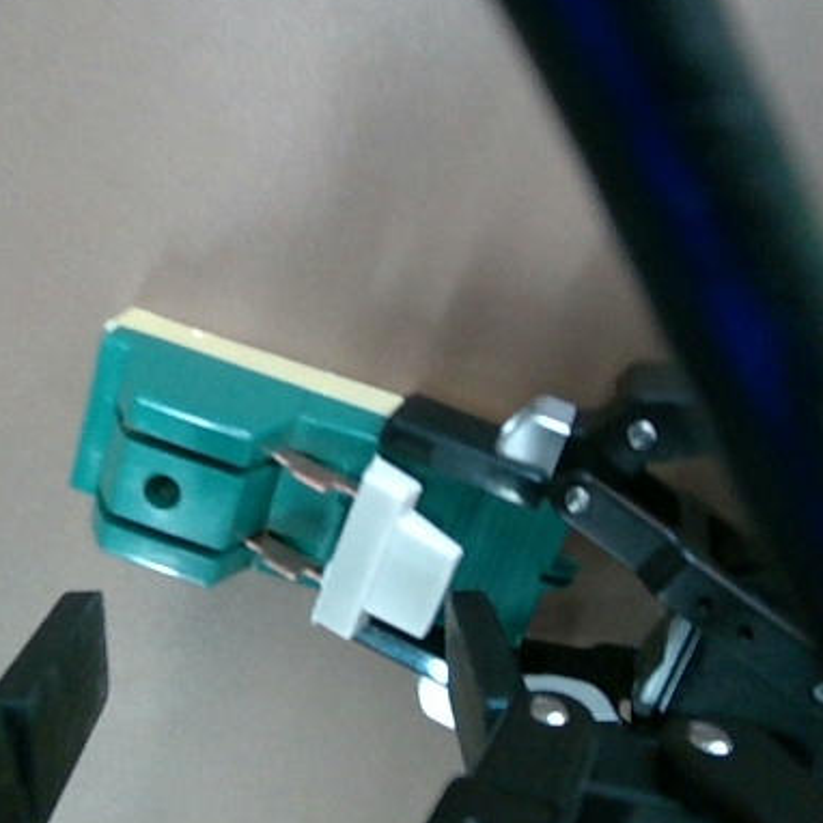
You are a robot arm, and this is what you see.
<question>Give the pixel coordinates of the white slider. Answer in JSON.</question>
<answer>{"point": [388, 548]}</answer>
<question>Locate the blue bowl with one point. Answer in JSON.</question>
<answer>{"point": null}</answer>
